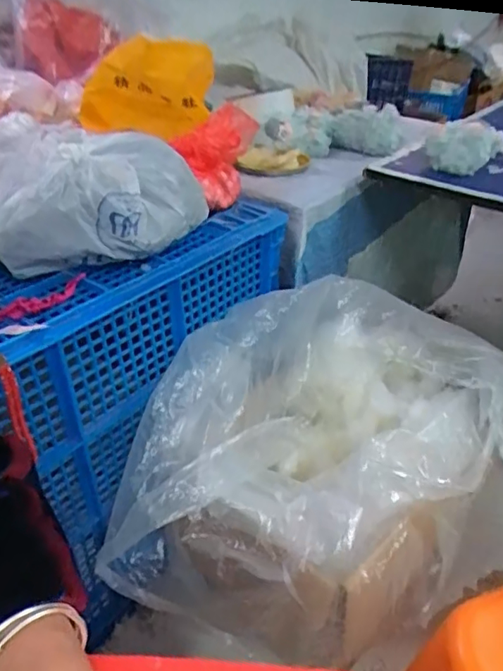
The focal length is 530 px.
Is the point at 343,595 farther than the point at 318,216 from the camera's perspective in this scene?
No

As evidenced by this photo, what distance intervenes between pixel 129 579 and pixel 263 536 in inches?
6.70

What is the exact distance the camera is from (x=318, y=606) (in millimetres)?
557

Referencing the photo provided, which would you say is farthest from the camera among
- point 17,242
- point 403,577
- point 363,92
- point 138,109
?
point 363,92

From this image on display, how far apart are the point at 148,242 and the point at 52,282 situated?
0.411 ft

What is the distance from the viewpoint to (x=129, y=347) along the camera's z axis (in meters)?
0.611

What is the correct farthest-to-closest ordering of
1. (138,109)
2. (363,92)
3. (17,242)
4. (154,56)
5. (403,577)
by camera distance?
1. (363,92)
2. (138,109)
3. (154,56)
4. (403,577)
5. (17,242)

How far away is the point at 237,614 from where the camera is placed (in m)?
0.601

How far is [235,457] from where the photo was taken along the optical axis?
2.022 feet

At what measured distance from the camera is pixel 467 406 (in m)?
0.725

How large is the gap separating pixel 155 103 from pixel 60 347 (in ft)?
1.494

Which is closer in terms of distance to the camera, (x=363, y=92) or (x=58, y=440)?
(x=58, y=440)

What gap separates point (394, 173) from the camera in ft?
2.662

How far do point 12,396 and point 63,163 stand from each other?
0.251 meters

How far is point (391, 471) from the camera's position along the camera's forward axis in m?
0.595

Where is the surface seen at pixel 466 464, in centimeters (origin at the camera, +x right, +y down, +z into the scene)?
(26.3, 15.8, 64.9)

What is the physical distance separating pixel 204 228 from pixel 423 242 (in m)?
0.823

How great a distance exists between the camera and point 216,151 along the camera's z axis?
0.683 meters

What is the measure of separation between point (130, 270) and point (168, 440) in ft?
0.664

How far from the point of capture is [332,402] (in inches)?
32.43

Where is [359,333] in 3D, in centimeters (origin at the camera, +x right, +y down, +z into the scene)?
(15.4, -0.3, 75.1)

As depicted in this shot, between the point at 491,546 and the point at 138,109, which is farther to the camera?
the point at 138,109

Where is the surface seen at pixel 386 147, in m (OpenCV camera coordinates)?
(0.241, -0.336, 0.946)
